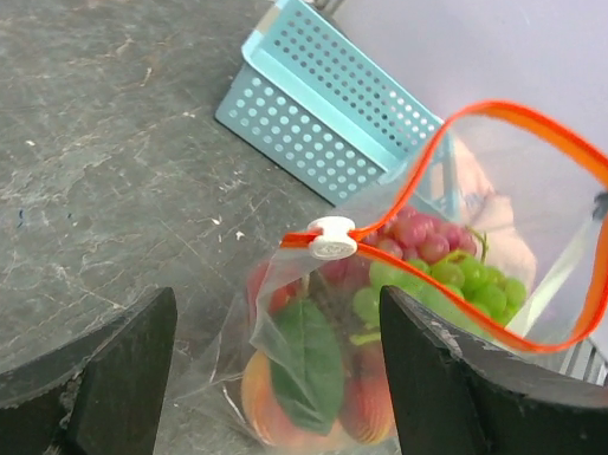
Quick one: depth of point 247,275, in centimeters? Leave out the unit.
40.0
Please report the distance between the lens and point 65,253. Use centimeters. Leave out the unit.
31.0
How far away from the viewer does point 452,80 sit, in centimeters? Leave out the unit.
80.5
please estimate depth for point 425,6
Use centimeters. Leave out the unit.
80.3
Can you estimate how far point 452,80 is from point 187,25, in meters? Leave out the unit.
0.468
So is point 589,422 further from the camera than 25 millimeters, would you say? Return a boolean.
true
